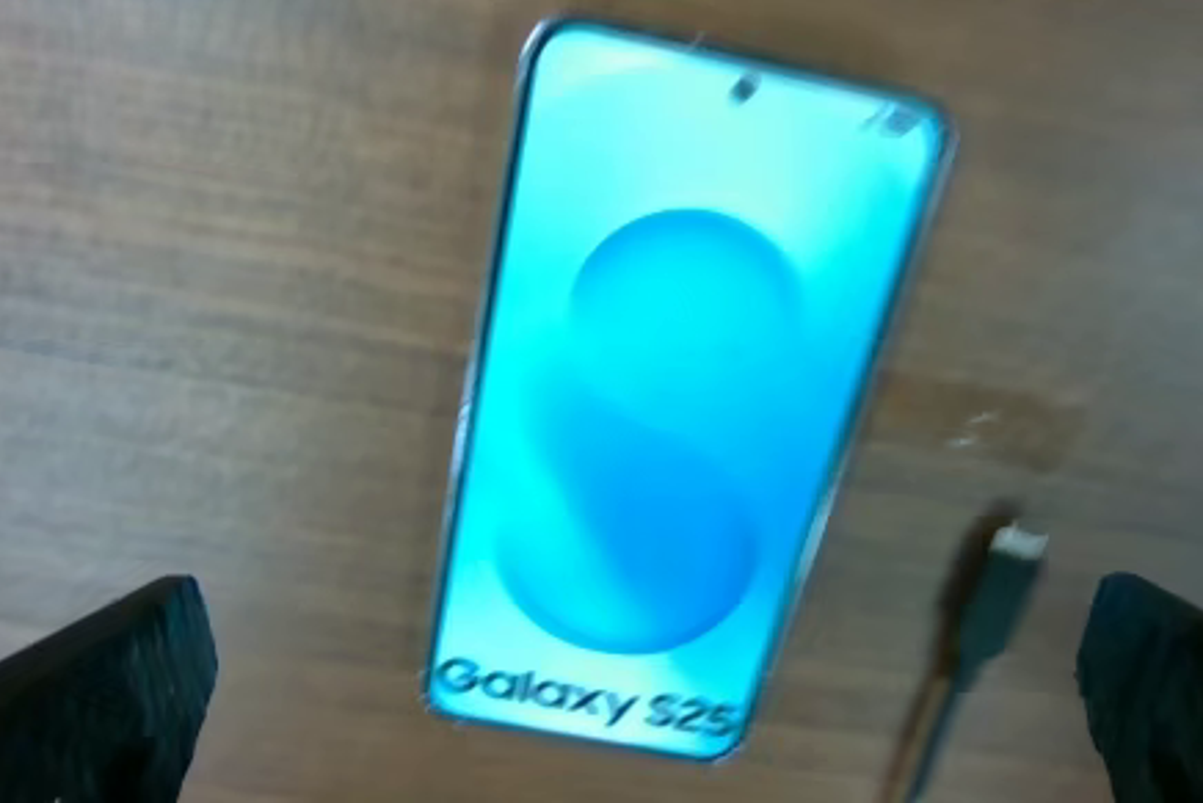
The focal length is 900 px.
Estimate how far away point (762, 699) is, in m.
0.20
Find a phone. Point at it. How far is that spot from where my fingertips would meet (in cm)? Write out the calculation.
Where the fingertips would meet: at (642, 625), depth ~ 9.5 cm
Phone: at (721, 183), depth ~ 15.3 cm
Ahead = object depth - fingertip depth = 15.3 - 9.5 = 5.8 cm
Right of the fingertips ~ 1.3 cm
Down from the fingertips ~ -5.5 cm
Total distance = sqrt(ahead**2 + right**2 + down**2) = sqrt(5.8**2 + 1.3**2 + (-5.5)**2) = 8.1 cm
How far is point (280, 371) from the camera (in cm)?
17.1
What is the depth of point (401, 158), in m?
0.16
